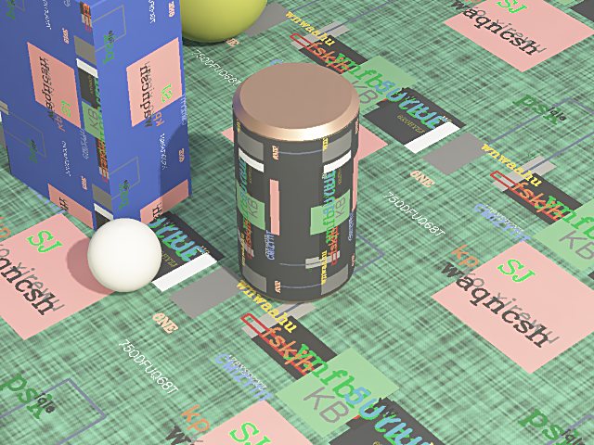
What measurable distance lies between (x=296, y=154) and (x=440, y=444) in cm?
16.4

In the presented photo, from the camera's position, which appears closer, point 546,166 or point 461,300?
point 461,300

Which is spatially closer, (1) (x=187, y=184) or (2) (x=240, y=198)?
(2) (x=240, y=198)

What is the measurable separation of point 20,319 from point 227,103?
223 millimetres

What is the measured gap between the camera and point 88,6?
782mm

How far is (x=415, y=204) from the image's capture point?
915 mm

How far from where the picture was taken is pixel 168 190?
0.902 m

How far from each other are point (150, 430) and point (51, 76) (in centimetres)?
20.4

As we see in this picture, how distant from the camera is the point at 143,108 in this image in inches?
33.44

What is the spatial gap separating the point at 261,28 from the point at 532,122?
0.204 m

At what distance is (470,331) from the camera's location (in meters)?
0.835

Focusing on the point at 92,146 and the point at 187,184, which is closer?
the point at 92,146

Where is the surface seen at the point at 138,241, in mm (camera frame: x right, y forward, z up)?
(-86, 836, -10)

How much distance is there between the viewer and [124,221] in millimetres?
844

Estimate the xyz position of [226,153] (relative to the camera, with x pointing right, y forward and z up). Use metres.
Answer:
(-0.043, 0.952, 0.043)

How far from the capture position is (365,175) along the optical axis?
3.068 feet

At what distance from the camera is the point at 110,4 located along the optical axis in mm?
791
